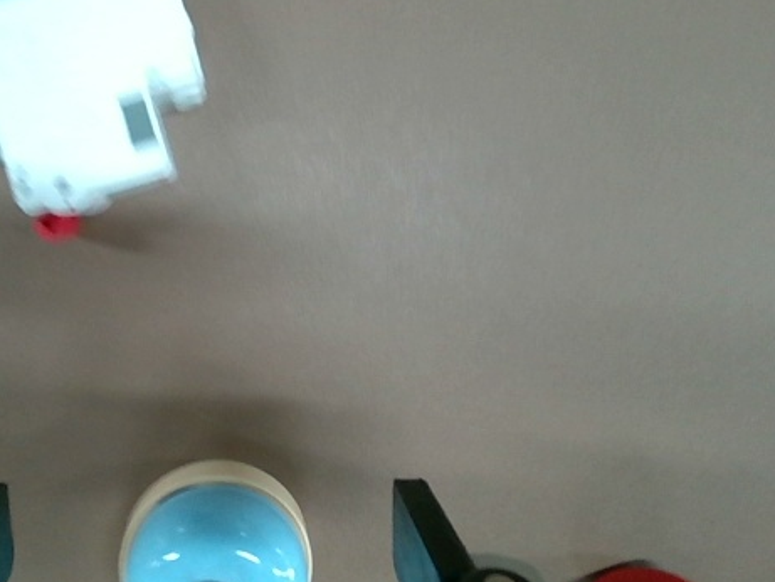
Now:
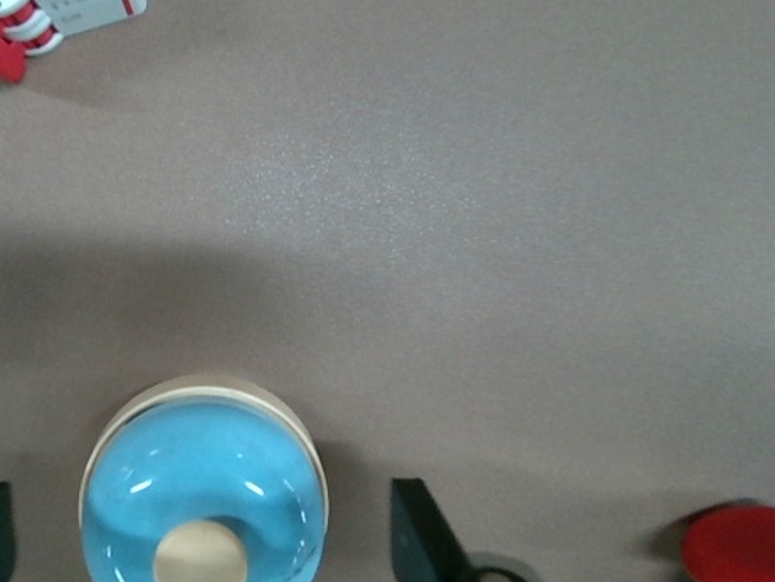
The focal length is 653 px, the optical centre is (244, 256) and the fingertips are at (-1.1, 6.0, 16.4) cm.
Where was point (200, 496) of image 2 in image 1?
[213, 566]
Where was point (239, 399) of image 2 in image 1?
[244, 484]
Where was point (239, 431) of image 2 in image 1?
[243, 514]
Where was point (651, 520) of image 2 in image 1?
[564, 577]
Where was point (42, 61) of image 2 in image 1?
[97, 219]
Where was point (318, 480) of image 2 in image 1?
[303, 541]
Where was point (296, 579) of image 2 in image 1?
out of view
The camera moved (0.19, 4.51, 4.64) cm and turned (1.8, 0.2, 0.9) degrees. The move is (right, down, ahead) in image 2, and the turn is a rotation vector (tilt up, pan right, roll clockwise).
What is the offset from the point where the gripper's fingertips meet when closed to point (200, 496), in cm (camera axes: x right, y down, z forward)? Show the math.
In image 1: (213, 566)
Lens distortion: small
With the camera's turn undone = (213, 566) rotated by (-1.8, -0.2, -0.9) degrees = (215, 592)
Disparity in y = 592 - 496 = 96 px
Pixels from centre = 592 - 256 = 336 px
Depth = (focal length * move down - pixels from centre * move ahead) / disparity = (653 * 4.51 - 336 * 4.64) / 96 = (2945.03 - 1559.04) / 96 = 1385.99 / 96 = 14.4 cm
Right of the camera = (x - centre x) * depth / focal length = (200 - 244) * 14.4 / 653 = -1.0 cm
Down from the camera = (y - centre y) * depth / focal length = (496 - 256) * 14.4 / 653 = 5.3 cm
From the fingertips = (right, down, depth) - fingertips = (-1.0, 5.3, 14.4) - (-1.1, 6.0, 16.4) = (0.1, -0.7, -2.0) cm
Between the fingers? yes
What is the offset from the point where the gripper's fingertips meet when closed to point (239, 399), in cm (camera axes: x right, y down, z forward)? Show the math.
In image 1: (244, 484)
Lens distortion: small
With the camera's turn undone = (244, 484) rotated by (-1.8, -0.2, -0.9) degrees = (245, 507)
Disparity in y = 507 - 399 = 108 px
Pixels from centre = 507 - 256 = 251 px
Depth = (focal length * move down - pixels from centre * move ahead) / disparity = (653 * 4.51 - 251 * 4.64) / 108 = (2945.03 - 1164.64) / 108 = 1780.39 / 108 = 16.5 cm
Right of the camera = (x - centre x) * depth / focal length = (239 - 244) * 16.5 / 653 = -0.1 cm
Down from the camera = (y - centre y) * depth / focal length = (399 - 256) * 16.5 / 653 = 3.6 cm
From the fingertips = (right, down, depth) - fingertips = (-0.1, 3.6, 16.5) - (-1.1, 6.0, 16.4) = (1.0, -2.4, 0.1) cm
Between the fingers? no
